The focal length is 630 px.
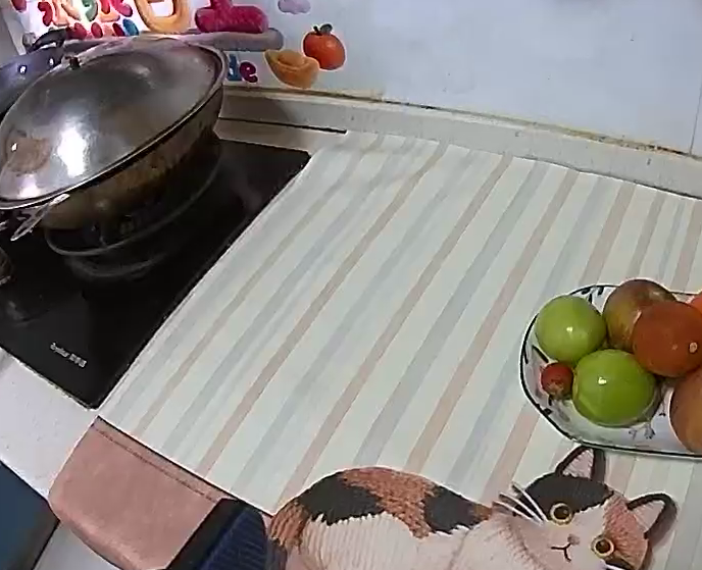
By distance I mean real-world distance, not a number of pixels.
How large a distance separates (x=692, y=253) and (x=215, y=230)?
1.691ft

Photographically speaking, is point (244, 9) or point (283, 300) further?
point (244, 9)

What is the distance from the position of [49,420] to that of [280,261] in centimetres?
29.4

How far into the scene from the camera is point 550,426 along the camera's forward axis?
45.3 centimetres

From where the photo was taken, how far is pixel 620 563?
1.191 feet

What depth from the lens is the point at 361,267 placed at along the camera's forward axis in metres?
0.620

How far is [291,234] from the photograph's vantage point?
26.81 inches

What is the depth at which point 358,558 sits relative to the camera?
41.6 centimetres

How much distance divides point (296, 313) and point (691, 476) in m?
0.378

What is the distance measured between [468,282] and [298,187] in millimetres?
264

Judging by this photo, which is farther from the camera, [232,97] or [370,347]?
[232,97]

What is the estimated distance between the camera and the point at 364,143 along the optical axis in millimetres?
776

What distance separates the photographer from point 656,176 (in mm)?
608

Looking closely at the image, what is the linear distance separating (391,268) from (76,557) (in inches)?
47.76

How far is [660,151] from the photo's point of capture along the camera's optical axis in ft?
1.936

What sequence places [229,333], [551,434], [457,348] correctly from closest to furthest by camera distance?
[551,434] < [457,348] < [229,333]

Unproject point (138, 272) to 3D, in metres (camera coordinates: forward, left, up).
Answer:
(0.686, 0.244, 0.016)

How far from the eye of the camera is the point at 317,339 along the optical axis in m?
0.569

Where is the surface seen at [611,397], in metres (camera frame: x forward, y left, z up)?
(0.405, -0.180, -0.079)

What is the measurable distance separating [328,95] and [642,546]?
649mm

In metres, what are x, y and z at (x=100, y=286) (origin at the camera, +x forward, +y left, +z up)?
(0.692, 0.296, 0.002)

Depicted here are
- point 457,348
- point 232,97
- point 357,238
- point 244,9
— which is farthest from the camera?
point 232,97

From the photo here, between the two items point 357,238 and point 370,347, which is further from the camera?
point 357,238
